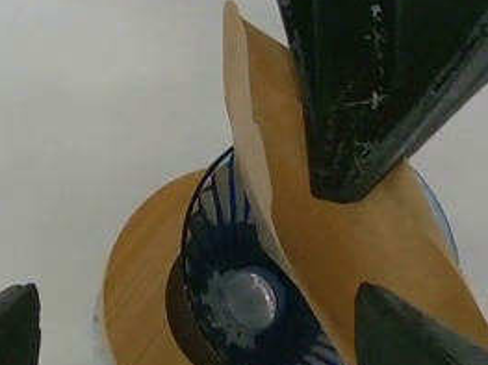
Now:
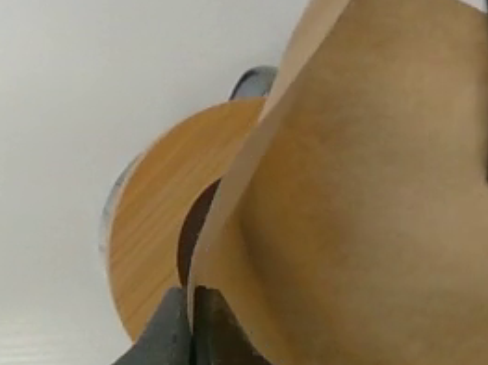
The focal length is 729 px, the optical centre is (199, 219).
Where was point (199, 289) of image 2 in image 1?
on the gripper
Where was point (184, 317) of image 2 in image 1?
on the gripper
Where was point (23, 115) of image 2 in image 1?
[12, 240]
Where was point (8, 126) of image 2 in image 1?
out of view
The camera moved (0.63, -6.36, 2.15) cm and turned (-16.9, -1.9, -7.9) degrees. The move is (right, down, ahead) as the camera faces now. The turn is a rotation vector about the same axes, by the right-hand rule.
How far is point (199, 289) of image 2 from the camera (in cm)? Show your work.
Same point in image 1: it moves with the camera, so can't triangulate
Depth by eye ≈ 13.6 cm
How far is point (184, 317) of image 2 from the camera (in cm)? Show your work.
Same point in image 1: it moves with the camera, so can't triangulate
Depth by eye ≈ 12.2 cm
